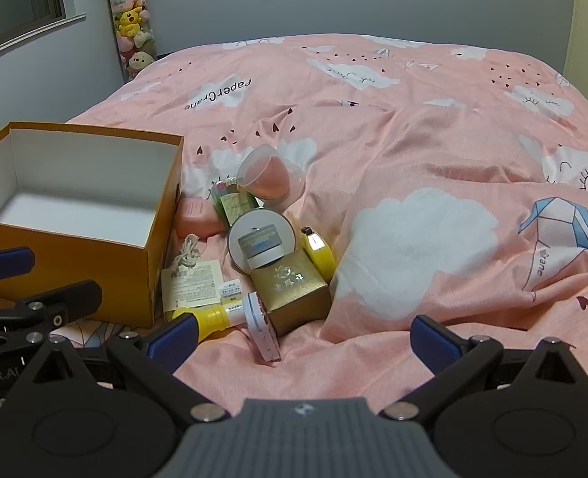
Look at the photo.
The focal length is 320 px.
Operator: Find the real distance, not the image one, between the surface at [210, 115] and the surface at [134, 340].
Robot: About 64.9 cm.
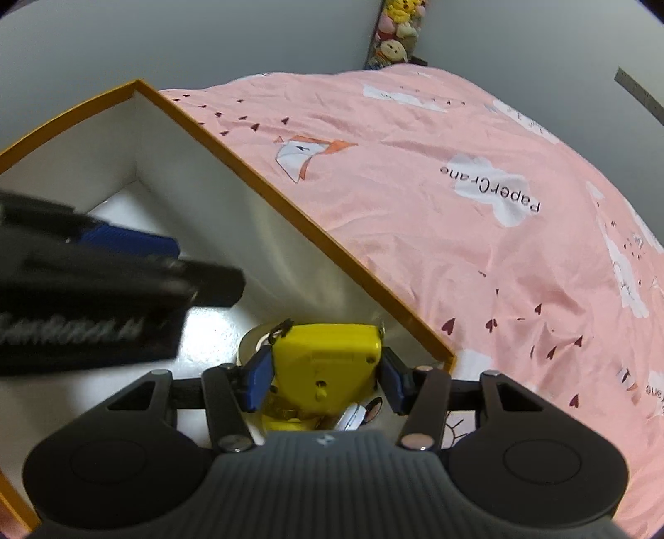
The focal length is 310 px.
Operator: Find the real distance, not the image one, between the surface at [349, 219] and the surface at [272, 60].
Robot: About 144.4 cm.
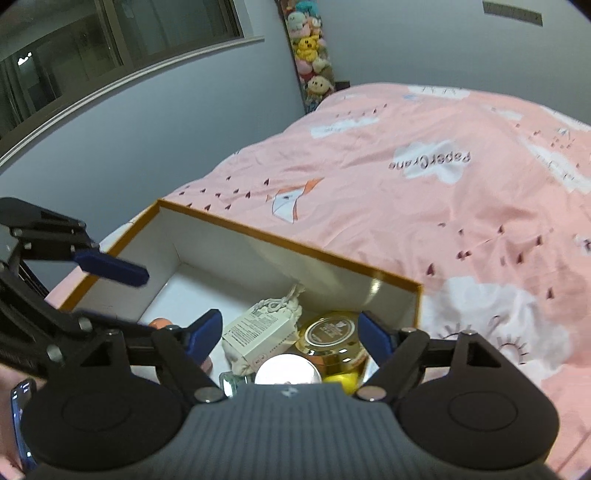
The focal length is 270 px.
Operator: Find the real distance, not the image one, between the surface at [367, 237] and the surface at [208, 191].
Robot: About 36.7 cm.
